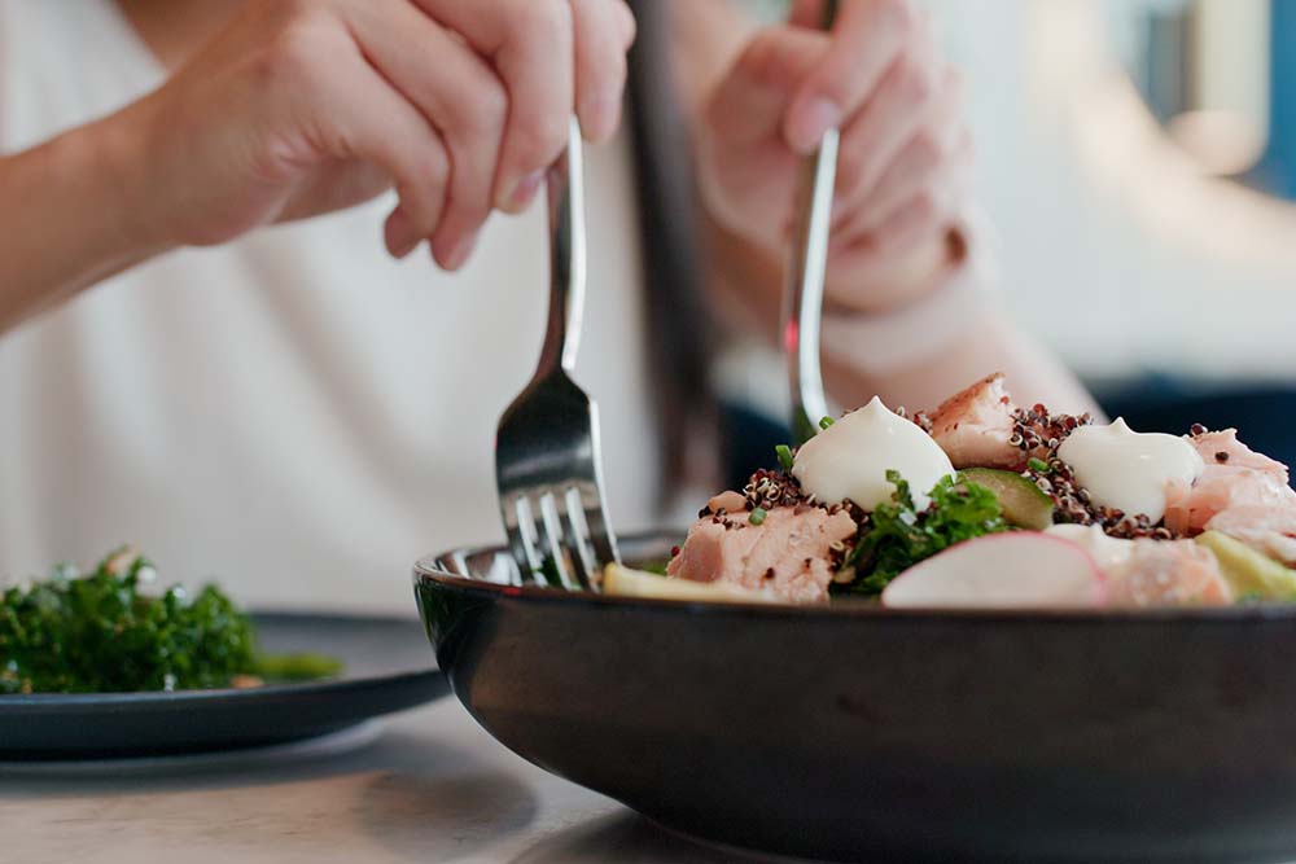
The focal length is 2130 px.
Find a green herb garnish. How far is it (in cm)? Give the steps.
Position in the image: (919, 530)
Endpoints: (839, 588), (993, 492)
Apparent size = √((993 - 839)² + (588 - 492)²) = 181 px
Real size ≈ 4.0 cm
Distance from the camera = focal length · real size / apparent size = 2130 · 4.0 / 181 = 47.1 cm
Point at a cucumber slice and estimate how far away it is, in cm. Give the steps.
Position in the image: (1014, 496)
Endpoints: (968, 468), (1051, 522)
Apparent size = √((1051 - 968)² + (522 - 468)²) = 99 px
Real size ≈ 2.2 cm
Distance from the camera = focal length · real size / apparent size = 2130 · 2.2 / 99 = 47.3 cm
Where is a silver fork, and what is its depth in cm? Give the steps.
Position in the image: (557, 420)
Endpoints: (554, 583), (573, 121)
Apparent size = √((573 - 554)² + (583 - 121)²) = 462 px
Real size ≈ 13.5 cm
Distance from the camera = focal length · real size / apparent size = 2130 · 13.5 / 462 = 62.2 cm
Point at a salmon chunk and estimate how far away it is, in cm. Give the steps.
Position in the image: (766, 551)
Endpoints: (671, 558), (854, 533)
Apparent size = √((854 - 671)² + (558 - 533)²) = 185 px
Real size ≈ 4.1 cm
Distance from the camera = focal length · real size / apparent size = 2130 · 4.1 / 185 = 47.2 cm
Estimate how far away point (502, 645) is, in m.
0.443
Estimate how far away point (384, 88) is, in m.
0.635
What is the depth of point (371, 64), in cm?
63.8
